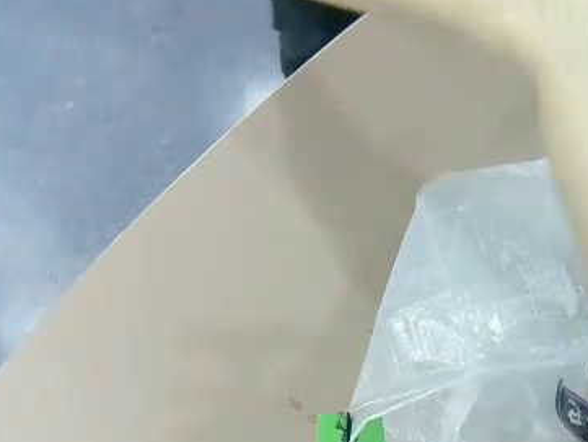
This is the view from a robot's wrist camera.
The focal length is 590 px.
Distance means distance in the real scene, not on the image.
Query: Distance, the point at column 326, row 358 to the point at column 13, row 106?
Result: 152.6 centimeters
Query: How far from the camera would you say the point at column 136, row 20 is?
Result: 153.5 centimeters
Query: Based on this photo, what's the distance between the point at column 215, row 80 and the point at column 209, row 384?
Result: 117.7 centimeters
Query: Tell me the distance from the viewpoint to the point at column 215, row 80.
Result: 145.5 centimeters
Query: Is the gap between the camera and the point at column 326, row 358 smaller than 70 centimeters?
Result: yes
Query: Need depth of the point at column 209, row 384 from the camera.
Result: 38.2 centimeters
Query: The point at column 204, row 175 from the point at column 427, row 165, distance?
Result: 15.0 centimeters
